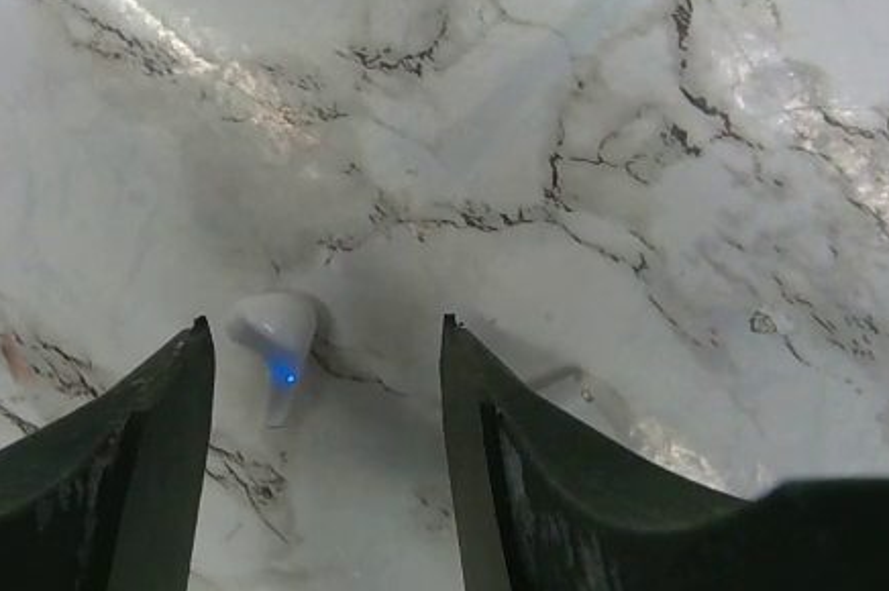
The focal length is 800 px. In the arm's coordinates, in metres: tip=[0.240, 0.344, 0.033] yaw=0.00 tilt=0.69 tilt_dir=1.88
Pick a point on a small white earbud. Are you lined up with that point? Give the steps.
Small white earbud: pixel (274, 327)
Going straight down, the gripper lands at: (349, 317)
Gap right in the picture ≈ -0.016 m
Gap up in the picture ≈ -0.003 m
Picture right, in the arm's axes = (cos(yaw), sin(yaw)) = (cos(0.00), sin(0.00)) = (1.000, 0.000)
Picture up, in the arm's axes = (-sin(yaw), cos(yaw)) = (0.000, 1.000)
Move = gap right × picture right + gap up × picture up = -0.016 × (1.000, 0.000) + (-0.003) × (0.000, 1.000) = (-0.016, -0.003) m
Goal = tip + move = (0.240, 0.344) + (-0.016, -0.003) = (0.224, 0.341) m
Length of the move = √((-0.016)² + (-0.003)²) = 0.016 m
Lined up (within 0.02 m)? 0.016 < 0.02, so yes
